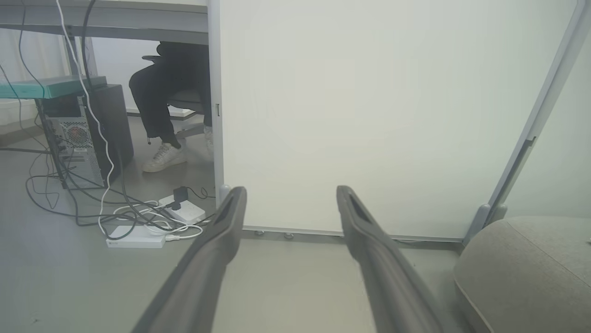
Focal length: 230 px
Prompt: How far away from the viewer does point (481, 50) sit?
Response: 598 mm

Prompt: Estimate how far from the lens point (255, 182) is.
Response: 759 mm

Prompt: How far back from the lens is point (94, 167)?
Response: 1071 mm

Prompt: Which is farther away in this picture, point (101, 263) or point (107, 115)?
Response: point (107, 115)

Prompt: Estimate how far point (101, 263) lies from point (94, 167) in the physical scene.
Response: 598 mm

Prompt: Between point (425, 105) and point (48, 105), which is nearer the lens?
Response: point (425, 105)

